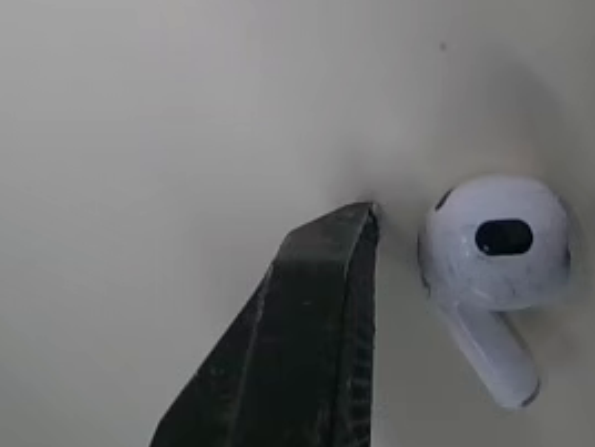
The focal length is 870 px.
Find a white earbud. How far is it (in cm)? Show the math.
Pixel: (496, 252)
Opposite edges: (429, 292), (560, 292)
Size in the image = 560 - 429 = 131 px
True size ≈ 1.5 cm
Depth = focal length * true size / size in the image = 870 * 1.5 / 131 = 10.0 cm
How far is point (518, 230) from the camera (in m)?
0.094
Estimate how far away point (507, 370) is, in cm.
10.3
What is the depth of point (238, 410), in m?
0.064
